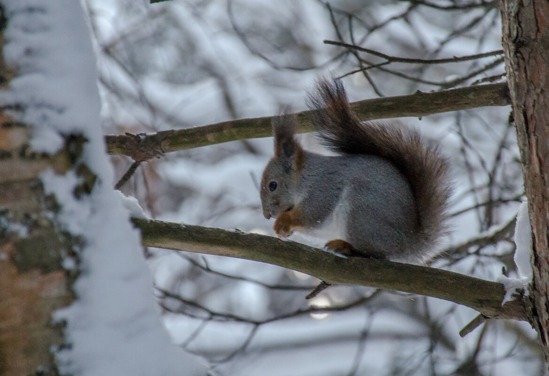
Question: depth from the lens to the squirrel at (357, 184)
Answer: 0.678m

